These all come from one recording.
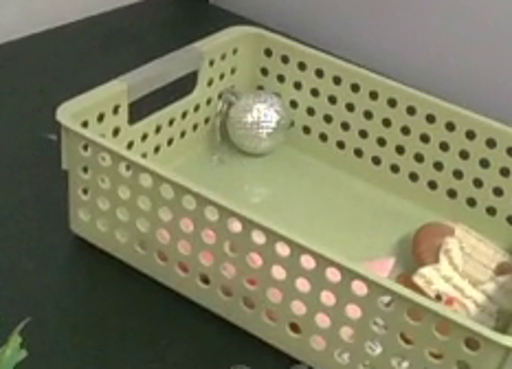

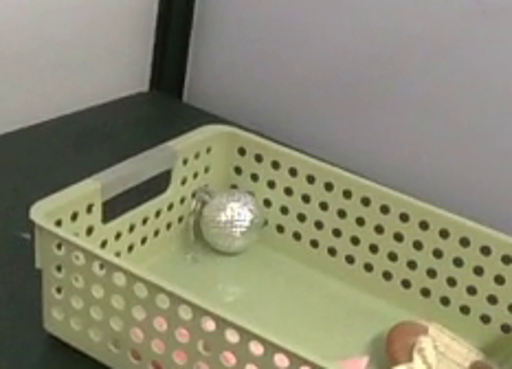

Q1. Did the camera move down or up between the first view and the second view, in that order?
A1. up

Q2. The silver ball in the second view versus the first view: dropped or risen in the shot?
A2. dropped

